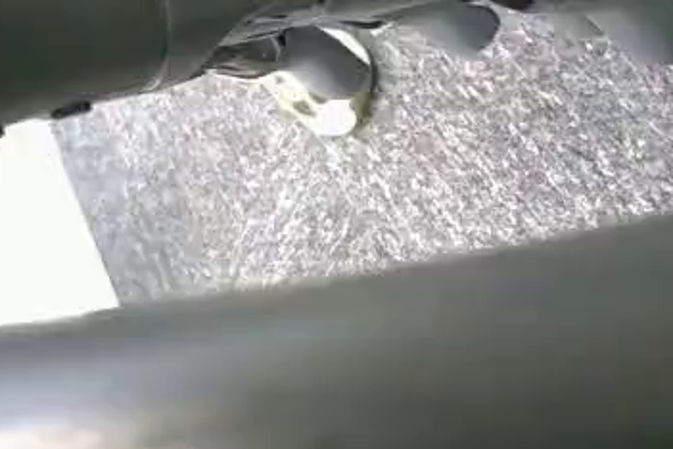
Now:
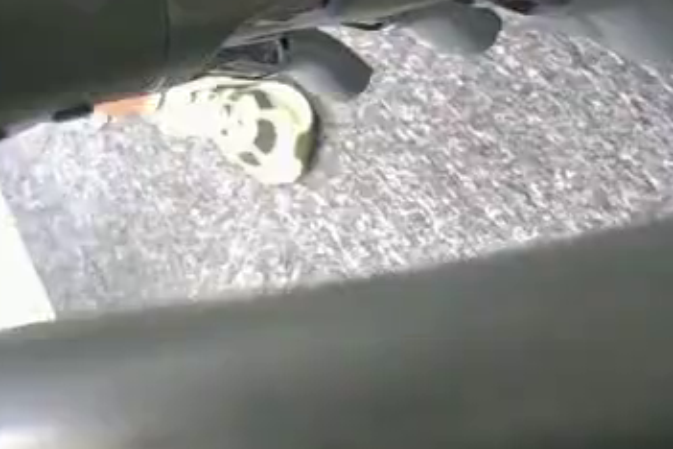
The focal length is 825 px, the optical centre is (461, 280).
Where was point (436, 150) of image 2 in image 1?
[498, 110]
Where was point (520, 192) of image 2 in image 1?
[586, 159]
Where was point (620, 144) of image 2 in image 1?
out of view
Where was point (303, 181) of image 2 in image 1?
[357, 134]
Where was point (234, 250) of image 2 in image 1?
[282, 201]
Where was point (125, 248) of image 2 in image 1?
[173, 192]
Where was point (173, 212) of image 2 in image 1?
[221, 158]
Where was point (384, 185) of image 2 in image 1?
[441, 143]
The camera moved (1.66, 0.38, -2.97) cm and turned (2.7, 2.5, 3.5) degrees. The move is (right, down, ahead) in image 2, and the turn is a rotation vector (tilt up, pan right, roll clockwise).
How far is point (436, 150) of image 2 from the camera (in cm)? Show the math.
Same point in image 1: (498, 110)
Lens distortion: small
Corrected for the turn = (498, 110) rotated by (-2.7, -2.5, -3.5) degrees = (453, 149)
Parallax in x = 453 − 436 = 17 px
Pixels from centre = 453 − 461 = -8 px
Depth = (focal length × move right − pixels from centre × move ahead) / parallax = (825 × 1.66 − (-8) × (-2.97)) / 17 = (1369.5 − 23.76) / 17 = 1345.74 / 17 = 79.2 cm
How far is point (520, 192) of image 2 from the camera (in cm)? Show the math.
Same point in image 1: (586, 159)
Lens distortion: small
Corrected for the turn = (586, 159) rotated by (-2.7, -2.5, -3.5) degrees = (542, 193)
Parallax in x = 542 − 520 = 22 px
Pixels from centre = 542 − 461 = 81 px
Depth = (focal length × move right − pixels from centre × move ahead) / parallax = (825 × 1.66 − 81 × (-2.97)) / 22 = (1369.5 − (-240.57)) / 22 = 1610.07 / 22 = 73.2 cm
